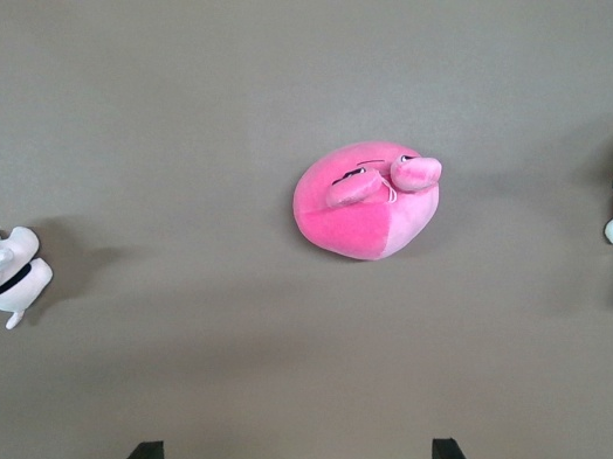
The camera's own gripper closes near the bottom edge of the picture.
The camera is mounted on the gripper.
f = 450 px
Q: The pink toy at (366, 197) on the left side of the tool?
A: No
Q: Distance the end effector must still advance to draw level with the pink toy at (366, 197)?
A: 359 millimeters
